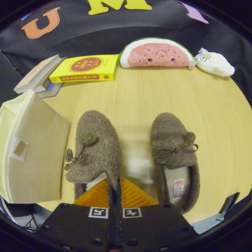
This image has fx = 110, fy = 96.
The vector from the spot at column 52, row 142 to the flat box near column 84, row 68 has a length of 331 mm.
From the storage box near column 32, row 154 to the plush slice near column 156, row 54 it is 497 mm.
In camera coordinates, the plush slice near column 156, row 54 has a depth of 320 mm.
Of the storage box near column 32, row 154 and the spot at column 129, row 103, nearest the camera position is the storage box near column 32, row 154.
Taking the spot at column 42, row 100 as the reference, the spot at column 170, row 101 is farther away by 120 mm.
As for the spot at column 63, row 192 and the flat box near column 84, row 68, the farther away is the flat box near column 84, row 68.
In the real scene, the spot at column 139, row 101 and the spot at column 63, row 192 are separated by 362 mm, point to point.
